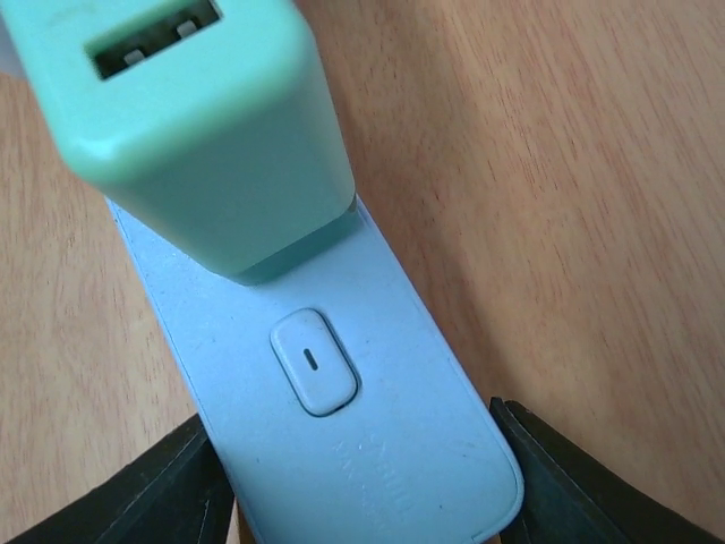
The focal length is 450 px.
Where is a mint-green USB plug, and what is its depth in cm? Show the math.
Position in the image: (189, 108)
Edge pixels: (68, 164), (319, 62)
Size in the image = sqrt((319 - 68)**2 + (164 - 62)**2) = 271 px
Real size ~ 2.8 cm
Depth = focal length * real size / size in the image = 450 * 2.8 / 271 = 4.6 cm
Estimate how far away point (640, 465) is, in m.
0.094
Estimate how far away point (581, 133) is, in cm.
11.3
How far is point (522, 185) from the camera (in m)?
0.111
